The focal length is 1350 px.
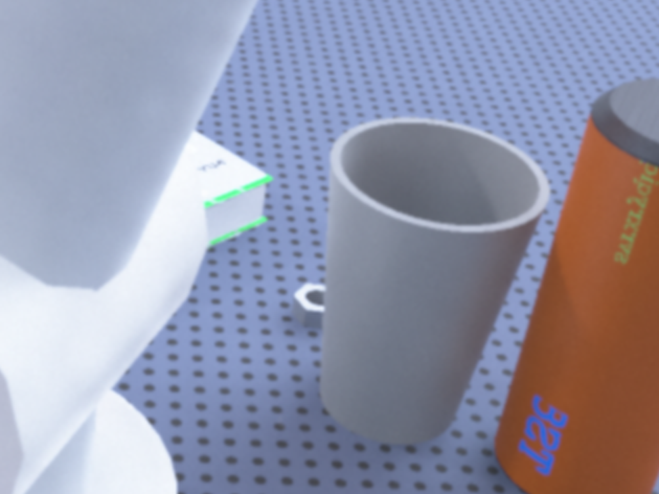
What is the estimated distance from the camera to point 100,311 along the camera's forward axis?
30.8cm

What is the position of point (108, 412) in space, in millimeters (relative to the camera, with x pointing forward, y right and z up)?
(396, -65, -49)

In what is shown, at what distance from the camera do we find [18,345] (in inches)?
10.94

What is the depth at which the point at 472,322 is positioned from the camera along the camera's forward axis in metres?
0.429

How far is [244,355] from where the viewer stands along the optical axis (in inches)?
19.13

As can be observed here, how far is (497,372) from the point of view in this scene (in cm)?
50.1

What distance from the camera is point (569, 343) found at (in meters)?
0.410

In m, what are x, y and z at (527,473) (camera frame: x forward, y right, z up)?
(0.439, 0.063, -0.072)

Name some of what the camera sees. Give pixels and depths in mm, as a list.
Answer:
- nut [309, 307]: 502 mm
- cup [416, 272]: 411 mm
- can [633, 291]: 392 mm

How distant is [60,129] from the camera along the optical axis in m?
0.261

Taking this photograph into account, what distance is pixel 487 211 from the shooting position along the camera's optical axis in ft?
1.501
